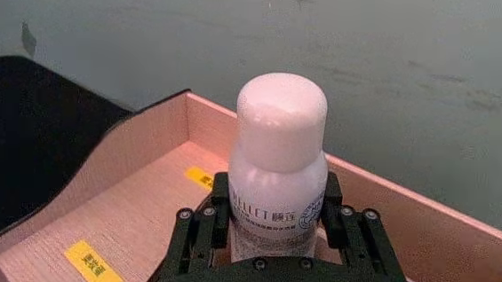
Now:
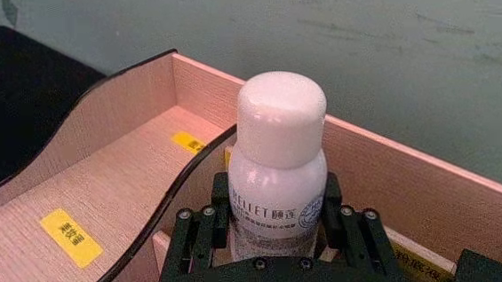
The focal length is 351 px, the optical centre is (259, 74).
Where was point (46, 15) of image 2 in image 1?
[63, 47]
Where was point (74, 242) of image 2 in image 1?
[96, 273]
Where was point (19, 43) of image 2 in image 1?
[35, 73]
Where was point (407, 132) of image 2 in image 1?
[406, 170]
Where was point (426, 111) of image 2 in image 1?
[423, 150]
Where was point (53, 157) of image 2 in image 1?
[77, 191]
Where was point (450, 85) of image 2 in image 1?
[445, 127]
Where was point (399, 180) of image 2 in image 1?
[397, 218]
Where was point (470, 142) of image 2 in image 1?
[465, 181]
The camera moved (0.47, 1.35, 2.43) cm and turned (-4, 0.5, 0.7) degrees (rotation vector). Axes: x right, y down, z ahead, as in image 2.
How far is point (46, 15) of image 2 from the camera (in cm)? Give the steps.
Match in image 1: (63, 47)
Lens distortion: small
Corrected for the turn = (63, 47) rotated by (4, -0.5, -0.7) degrees = (57, 24)
Disparity in x = 57 − 46 = 11 px
Pixels from centre = 57 − 259 = -202 px
Depth = (focal length × move right − pixels from centre × move ahead) / disparity = (351 × 0.47 − (-202) × 2.43) / 11 = (164.97 − (-490.86)) / 11 = 655.83 / 11 = 59.6 cm
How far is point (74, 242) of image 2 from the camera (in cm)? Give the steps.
Match in image 1: (96, 273)
Lens distortion: small
Corrected for the turn = (96, 273) rotated by (4, -0.5, -0.7) degrees = (100, 244)
Disparity in x = 100 − 74 = 26 px
Pixels from centre = 100 − 259 = -159 px
Depth = (focal length × move right − pixels from centre × move ahead) / disparity = (351 × 0.47 − (-159) × 2.43) / 26 = (164.97 − (-386.37)) / 26 = 551.34 / 26 = 21.2 cm
